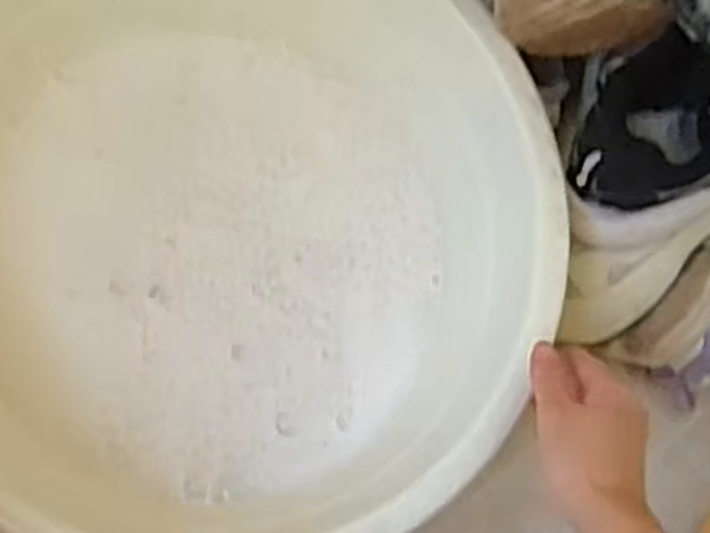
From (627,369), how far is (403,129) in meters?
0.266

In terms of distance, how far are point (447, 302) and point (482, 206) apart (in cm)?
7.3

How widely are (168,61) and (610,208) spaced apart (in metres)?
0.317

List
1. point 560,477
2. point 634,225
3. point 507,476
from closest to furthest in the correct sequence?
1. point 560,477
2. point 634,225
3. point 507,476

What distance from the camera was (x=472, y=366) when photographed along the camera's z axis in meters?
0.645

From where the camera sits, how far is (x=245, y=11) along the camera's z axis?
27.47 inches

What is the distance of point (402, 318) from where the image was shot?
71.1cm

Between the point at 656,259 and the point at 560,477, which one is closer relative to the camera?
the point at 560,477

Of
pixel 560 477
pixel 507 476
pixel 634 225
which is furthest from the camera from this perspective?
pixel 507 476

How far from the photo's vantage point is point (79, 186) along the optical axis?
0.677 meters

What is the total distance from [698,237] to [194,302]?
363mm

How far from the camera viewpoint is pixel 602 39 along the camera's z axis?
64.4cm

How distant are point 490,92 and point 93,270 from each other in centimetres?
29.5

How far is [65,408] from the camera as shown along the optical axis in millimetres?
652

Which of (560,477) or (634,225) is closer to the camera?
(560,477)

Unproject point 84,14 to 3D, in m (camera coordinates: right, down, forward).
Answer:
(-0.180, -0.164, 0.659)

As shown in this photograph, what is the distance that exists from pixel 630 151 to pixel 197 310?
306 millimetres

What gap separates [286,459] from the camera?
2.209 feet

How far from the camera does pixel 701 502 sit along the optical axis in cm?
76.3

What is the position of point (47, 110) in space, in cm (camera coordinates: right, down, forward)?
(-20.9, -10.4, 66.4)

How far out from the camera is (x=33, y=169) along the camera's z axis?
66.2 centimetres

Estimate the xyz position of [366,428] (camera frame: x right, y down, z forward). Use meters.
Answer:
(0.008, 0.117, 0.686)
